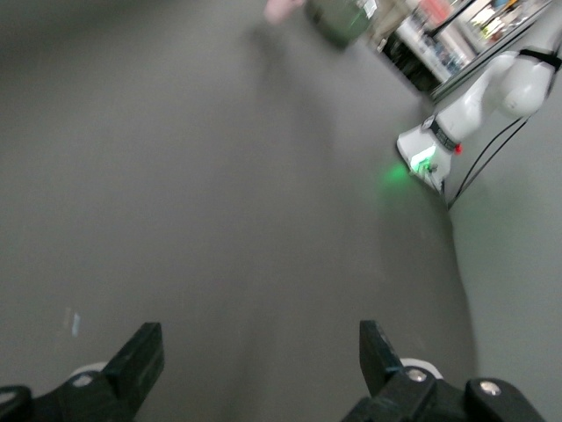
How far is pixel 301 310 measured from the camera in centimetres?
51.5

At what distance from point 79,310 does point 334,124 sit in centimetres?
73.5

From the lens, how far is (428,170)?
1062 millimetres

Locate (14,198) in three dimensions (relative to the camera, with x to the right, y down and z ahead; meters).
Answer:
(-0.276, -0.017, 0.346)

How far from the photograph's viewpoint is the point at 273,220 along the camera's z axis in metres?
0.573

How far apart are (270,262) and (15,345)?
31.5 cm

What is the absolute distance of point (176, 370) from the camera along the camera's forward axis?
36.4 centimetres

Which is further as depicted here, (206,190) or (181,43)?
(181,43)

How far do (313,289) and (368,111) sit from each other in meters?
0.748

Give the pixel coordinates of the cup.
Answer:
(283, 9)

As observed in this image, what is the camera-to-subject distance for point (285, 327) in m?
0.481

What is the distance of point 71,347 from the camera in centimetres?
31.6

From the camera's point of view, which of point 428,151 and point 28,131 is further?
point 428,151

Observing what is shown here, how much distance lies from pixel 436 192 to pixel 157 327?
3.734ft

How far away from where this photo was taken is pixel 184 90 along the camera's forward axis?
591 millimetres

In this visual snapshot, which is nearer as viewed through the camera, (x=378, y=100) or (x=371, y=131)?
(x=371, y=131)

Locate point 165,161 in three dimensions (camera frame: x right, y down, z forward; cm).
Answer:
(-17.1, -7.7, 49.1)

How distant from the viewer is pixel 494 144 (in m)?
1.064
